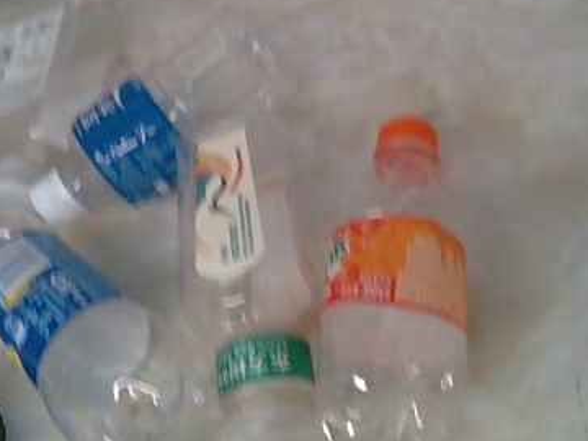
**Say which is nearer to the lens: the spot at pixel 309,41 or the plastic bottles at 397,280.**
the plastic bottles at 397,280

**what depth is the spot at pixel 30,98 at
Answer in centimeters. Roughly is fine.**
40cm

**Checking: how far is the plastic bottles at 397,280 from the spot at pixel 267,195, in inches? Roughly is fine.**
3in

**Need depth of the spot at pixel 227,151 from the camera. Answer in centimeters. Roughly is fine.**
30cm

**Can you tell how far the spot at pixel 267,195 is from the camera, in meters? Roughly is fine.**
0.28m

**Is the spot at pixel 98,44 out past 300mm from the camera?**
yep

